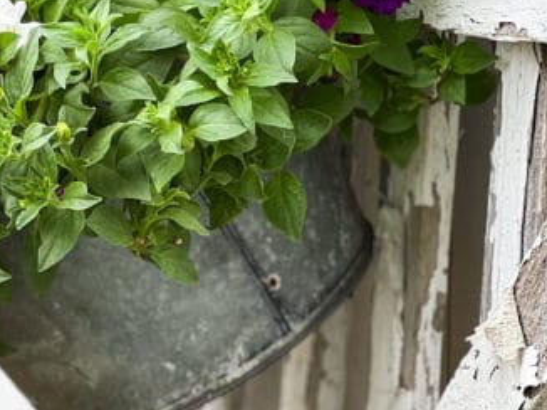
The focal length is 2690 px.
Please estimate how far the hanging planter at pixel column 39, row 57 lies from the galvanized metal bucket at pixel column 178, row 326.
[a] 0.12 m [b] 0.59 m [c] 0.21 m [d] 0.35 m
c
